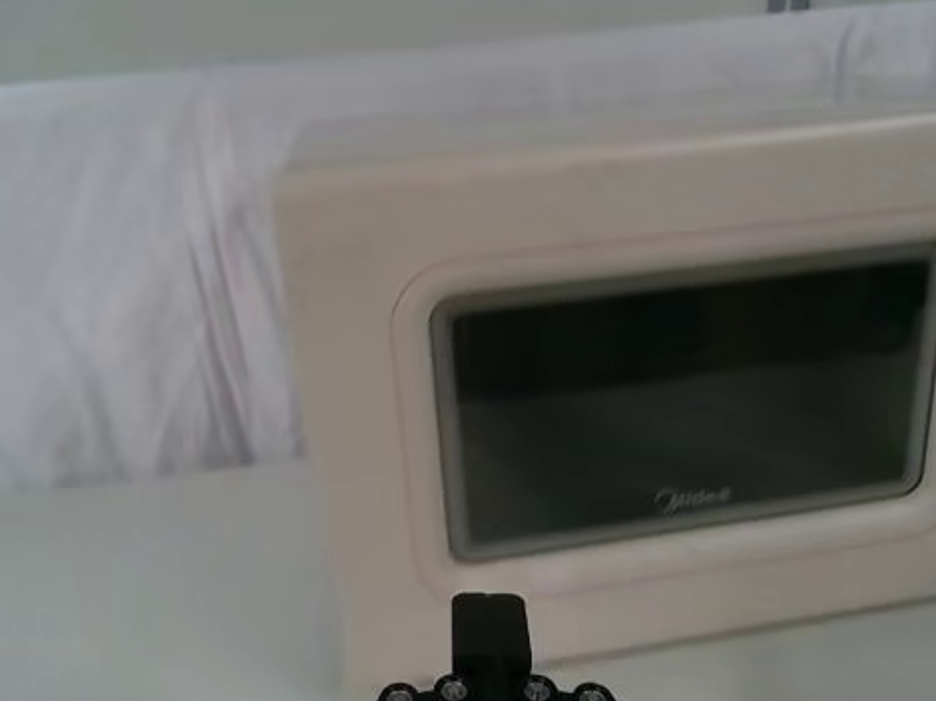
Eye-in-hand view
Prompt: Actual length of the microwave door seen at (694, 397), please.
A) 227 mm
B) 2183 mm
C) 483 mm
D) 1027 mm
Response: A

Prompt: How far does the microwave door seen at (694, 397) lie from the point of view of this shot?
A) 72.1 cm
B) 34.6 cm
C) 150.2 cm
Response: B

